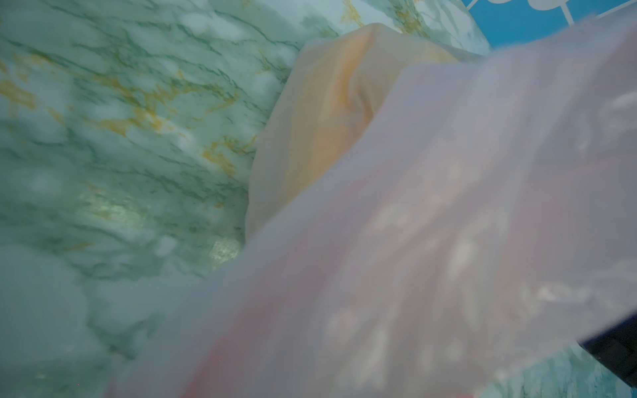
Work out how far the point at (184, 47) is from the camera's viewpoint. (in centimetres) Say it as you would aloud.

Eleven centimetres

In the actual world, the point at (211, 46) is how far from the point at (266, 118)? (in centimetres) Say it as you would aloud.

Four centimetres

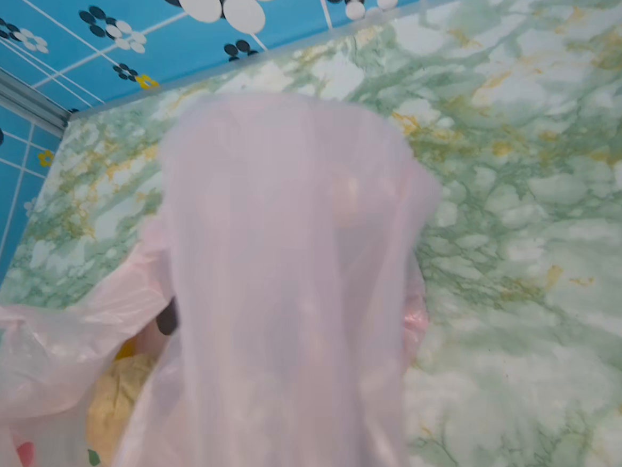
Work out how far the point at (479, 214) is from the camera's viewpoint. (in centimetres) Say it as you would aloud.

Twenty-eight centimetres

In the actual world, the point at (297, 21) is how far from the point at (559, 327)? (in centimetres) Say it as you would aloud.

Forty-two centimetres

